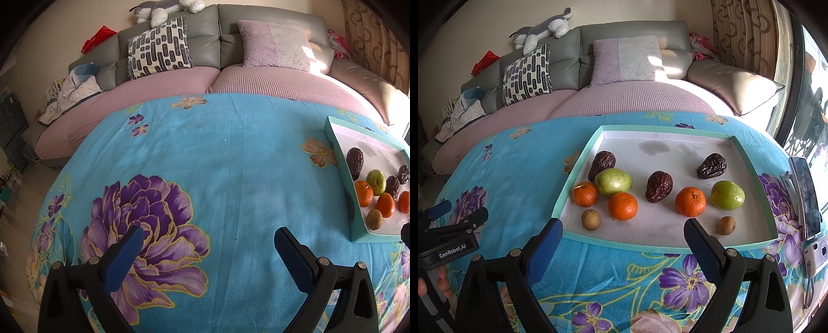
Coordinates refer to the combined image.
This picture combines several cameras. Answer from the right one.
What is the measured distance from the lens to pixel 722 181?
0.589ft

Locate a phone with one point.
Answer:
(804,197)

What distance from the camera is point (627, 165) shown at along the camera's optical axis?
266mm

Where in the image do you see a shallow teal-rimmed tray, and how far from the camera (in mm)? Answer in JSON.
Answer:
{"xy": [582, 156], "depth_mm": 254}

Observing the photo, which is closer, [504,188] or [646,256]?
[646,256]

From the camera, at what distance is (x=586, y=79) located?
86.4 centimetres

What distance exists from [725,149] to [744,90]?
394mm

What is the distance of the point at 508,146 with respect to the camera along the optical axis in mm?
372

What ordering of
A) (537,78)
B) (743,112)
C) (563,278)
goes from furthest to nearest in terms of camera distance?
(537,78)
(743,112)
(563,278)

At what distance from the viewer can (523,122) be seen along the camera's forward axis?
532mm

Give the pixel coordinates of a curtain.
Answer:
(743, 35)

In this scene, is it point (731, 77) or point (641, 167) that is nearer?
point (641, 167)

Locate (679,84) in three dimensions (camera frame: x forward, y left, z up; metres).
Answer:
(0.601, -0.266, 0.420)

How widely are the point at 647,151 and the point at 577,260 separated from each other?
8.56 inches

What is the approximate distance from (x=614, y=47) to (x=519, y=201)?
889mm

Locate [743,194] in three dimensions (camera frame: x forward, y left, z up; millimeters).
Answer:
(162, -160, -24)

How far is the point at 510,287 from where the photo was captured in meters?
0.040

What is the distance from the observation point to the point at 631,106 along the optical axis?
1.586 feet

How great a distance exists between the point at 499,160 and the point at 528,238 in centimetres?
27.8

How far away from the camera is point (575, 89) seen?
35.79 inches
